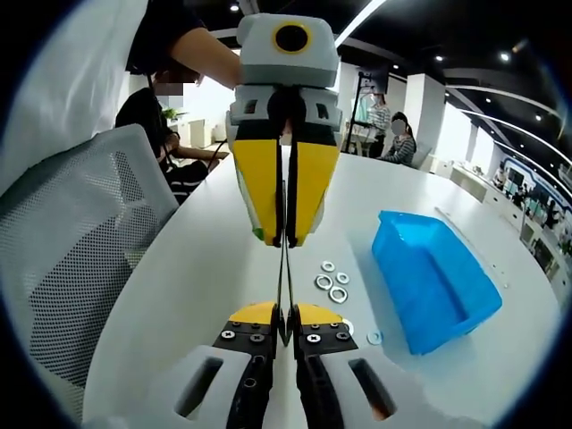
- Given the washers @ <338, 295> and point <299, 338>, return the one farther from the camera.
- the washers @ <338, 295>
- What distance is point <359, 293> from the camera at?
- 167 mm
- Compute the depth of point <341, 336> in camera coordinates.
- 72 mm
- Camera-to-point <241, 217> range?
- 262 mm
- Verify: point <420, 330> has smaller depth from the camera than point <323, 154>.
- no
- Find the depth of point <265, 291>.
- 162 mm
